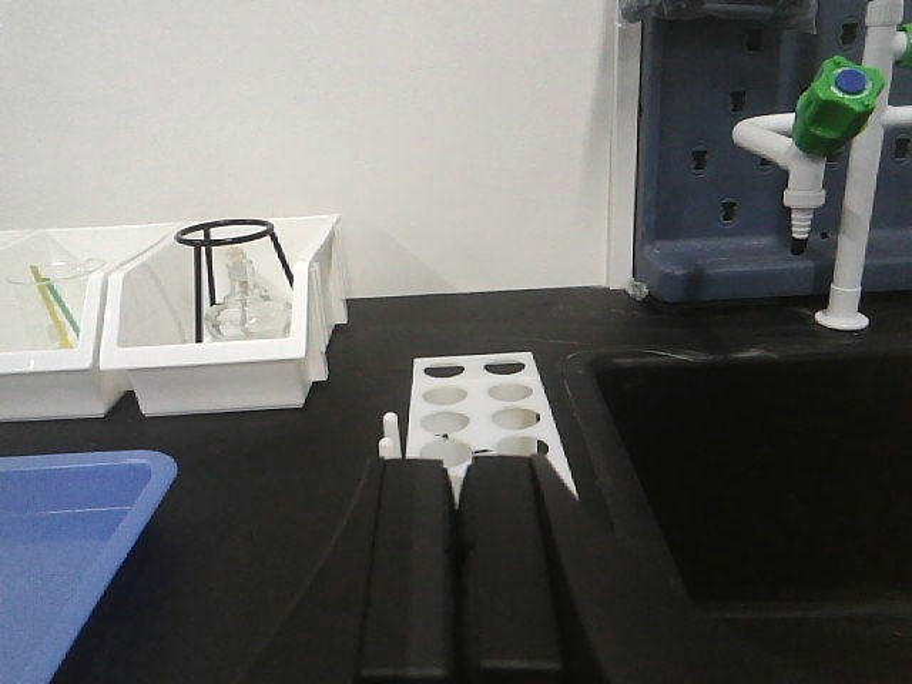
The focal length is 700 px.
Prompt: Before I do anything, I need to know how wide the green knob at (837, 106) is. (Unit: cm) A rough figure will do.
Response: 4 centimeters or so.

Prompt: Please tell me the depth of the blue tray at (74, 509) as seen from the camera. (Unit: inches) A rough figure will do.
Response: It's 18 inches away.

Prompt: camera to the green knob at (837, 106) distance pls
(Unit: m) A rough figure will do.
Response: Roughly 0.41 meters from the viewpoint.

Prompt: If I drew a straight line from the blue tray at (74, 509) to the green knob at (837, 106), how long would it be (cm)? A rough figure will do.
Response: Looks like 52 centimeters.

